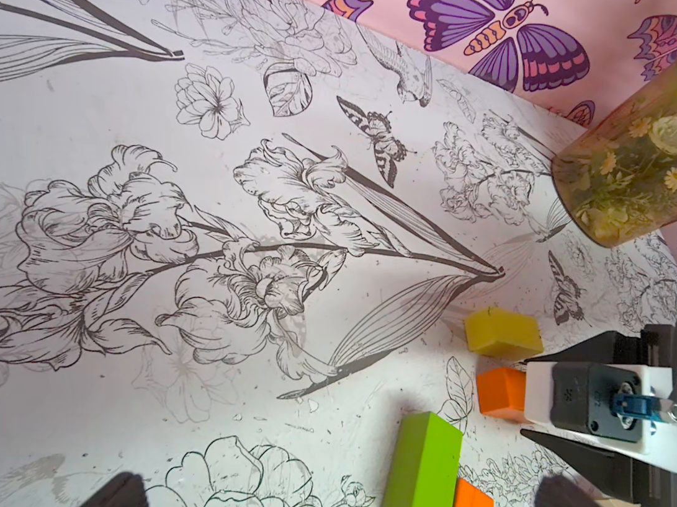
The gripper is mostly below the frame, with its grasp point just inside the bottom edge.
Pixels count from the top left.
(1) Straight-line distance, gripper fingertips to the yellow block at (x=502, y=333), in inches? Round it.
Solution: 11 inches in a straight line.
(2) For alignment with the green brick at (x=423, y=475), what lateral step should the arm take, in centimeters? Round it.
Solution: 5 centimeters to the right to line up with the green brick at (x=423, y=475).
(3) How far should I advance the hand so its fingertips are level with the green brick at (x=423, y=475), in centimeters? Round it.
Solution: That'd be 10 centimeters.
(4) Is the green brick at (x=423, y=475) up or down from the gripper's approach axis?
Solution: In gripper coordinates, the vertical direction toward the green brick at (x=423, y=475) is down.
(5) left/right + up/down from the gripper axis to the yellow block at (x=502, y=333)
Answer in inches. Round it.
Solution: The alignment correction needed for the yellow block at (x=502, y=333) in the gripper's own frame is 5 inches to the right and 4 inches down.
